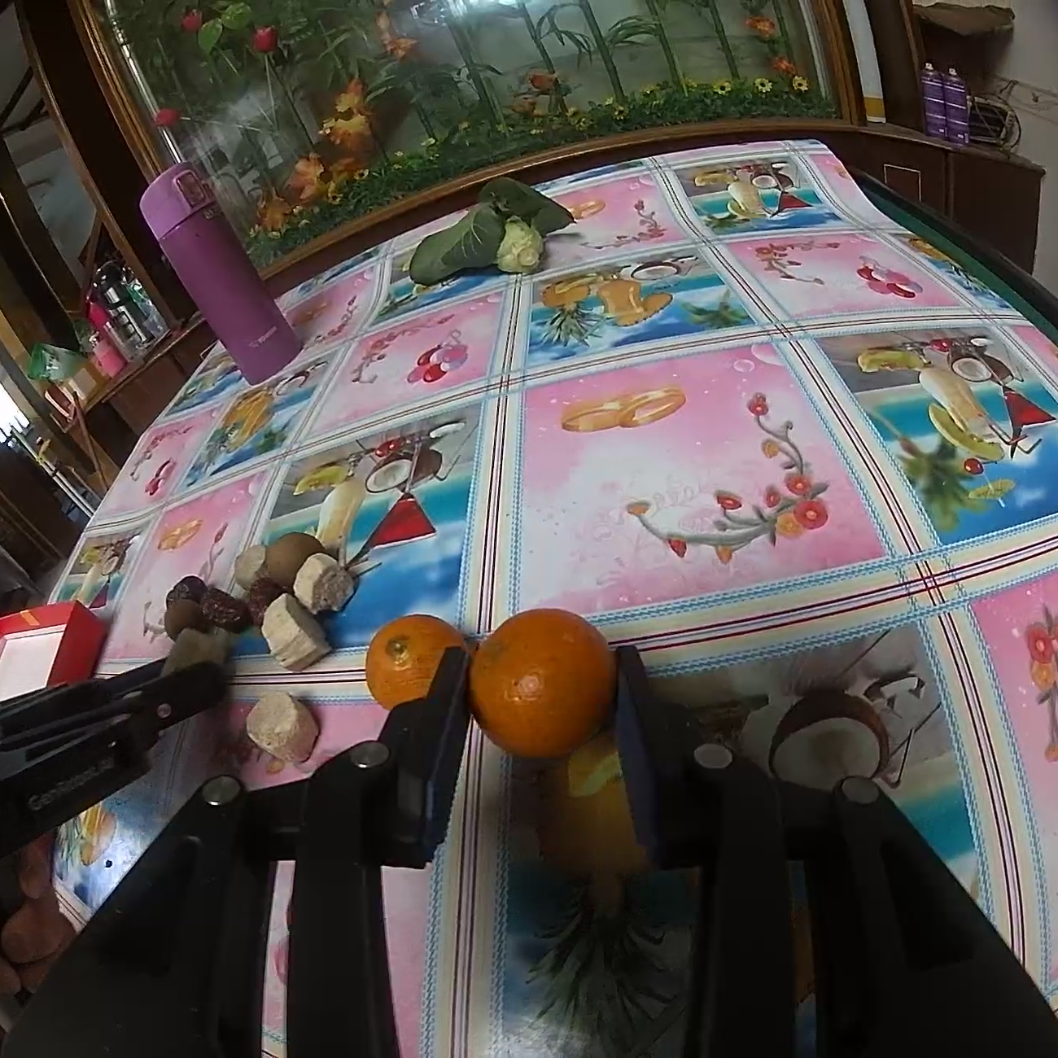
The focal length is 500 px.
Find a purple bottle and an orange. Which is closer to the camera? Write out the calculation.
Purple bottle: at (178, 207), depth ~ 25.5 cm
Orange: at (544, 674), depth ~ 10.0 cm
Depths: 10.0 < 25.5
Closer to the camera: orange
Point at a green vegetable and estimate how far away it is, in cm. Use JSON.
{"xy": [472, 240], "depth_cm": 34.4}
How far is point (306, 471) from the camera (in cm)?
25.7
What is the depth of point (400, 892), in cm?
11.1
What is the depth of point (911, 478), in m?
0.143
